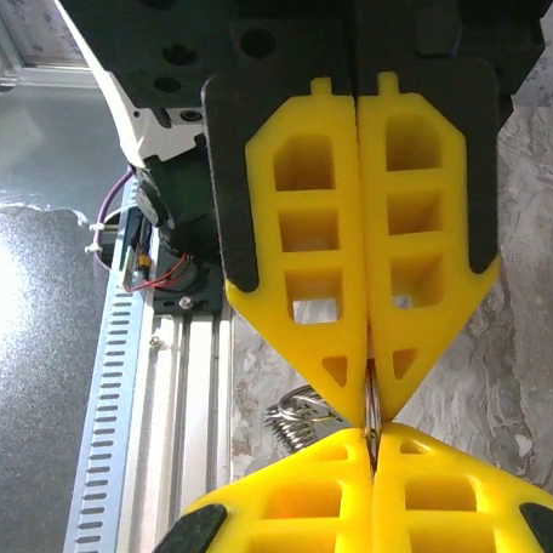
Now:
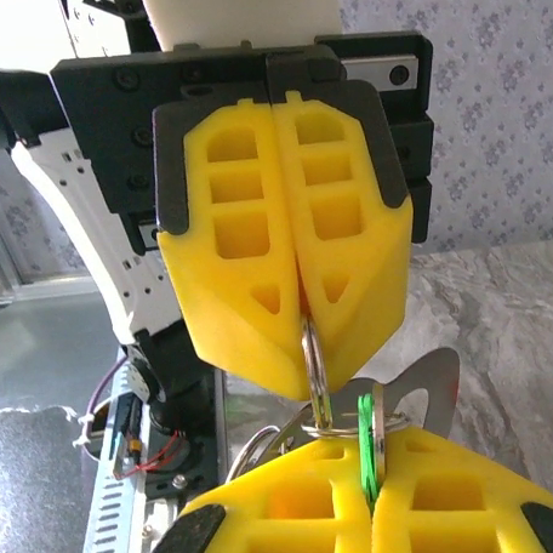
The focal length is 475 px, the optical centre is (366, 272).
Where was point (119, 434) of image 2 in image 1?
[129, 247]
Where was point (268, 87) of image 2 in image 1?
moved
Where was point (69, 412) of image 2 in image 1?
[80, 217]
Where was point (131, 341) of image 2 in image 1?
[141, 165]
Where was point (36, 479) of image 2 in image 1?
[52, 277]
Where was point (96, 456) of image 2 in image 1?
[107, 264]
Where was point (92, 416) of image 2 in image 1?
[103, 225]
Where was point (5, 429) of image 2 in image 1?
[19, 224]
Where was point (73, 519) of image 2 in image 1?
[87, 319]
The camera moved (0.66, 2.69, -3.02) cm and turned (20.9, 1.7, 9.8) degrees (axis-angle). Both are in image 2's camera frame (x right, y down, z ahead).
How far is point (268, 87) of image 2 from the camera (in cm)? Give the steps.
Same point in image 1: it moved, so can't triangulate
Depth: about 11.9 cm
